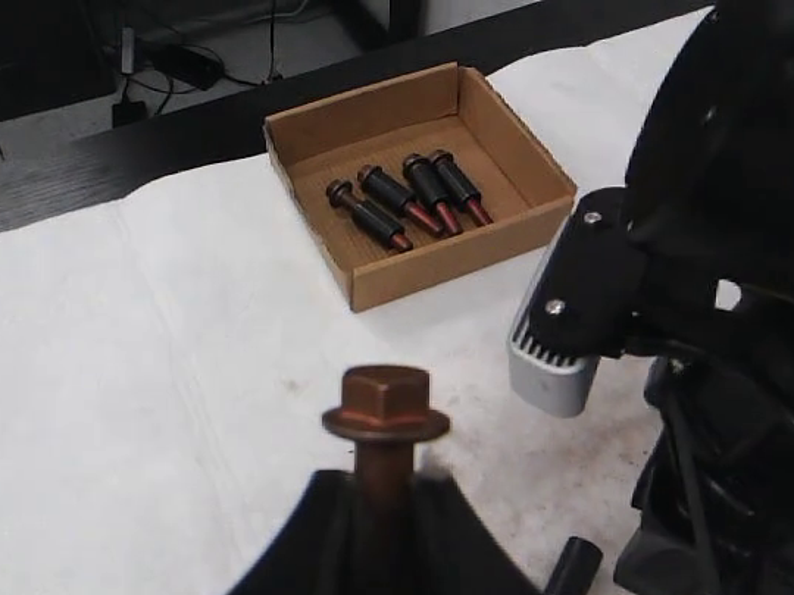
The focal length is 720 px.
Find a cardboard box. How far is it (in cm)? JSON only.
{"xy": [446, 106], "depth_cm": 54.6}
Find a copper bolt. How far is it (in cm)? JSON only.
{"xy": [384, 415], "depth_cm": 10.7}
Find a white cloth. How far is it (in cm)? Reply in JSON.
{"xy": [93, 356], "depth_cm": 42.8}
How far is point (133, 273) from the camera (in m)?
0.464
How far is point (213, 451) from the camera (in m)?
0.392
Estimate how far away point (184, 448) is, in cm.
39.3
